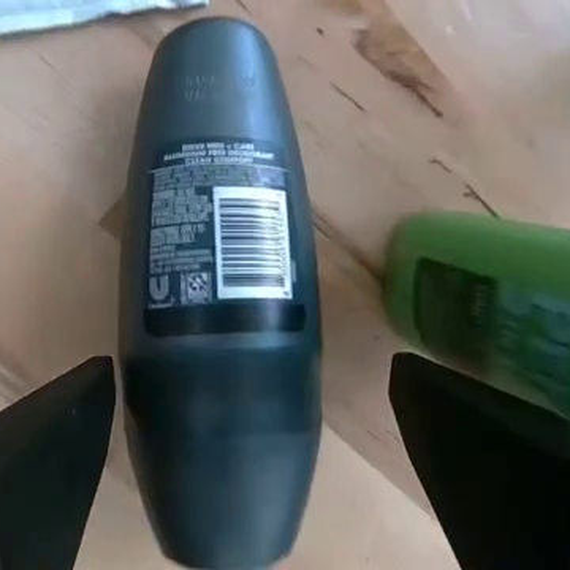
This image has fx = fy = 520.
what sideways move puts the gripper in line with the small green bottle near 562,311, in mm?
Looks like 46 mm right.

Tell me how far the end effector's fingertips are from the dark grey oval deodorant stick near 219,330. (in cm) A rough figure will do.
2 cm, roughly.

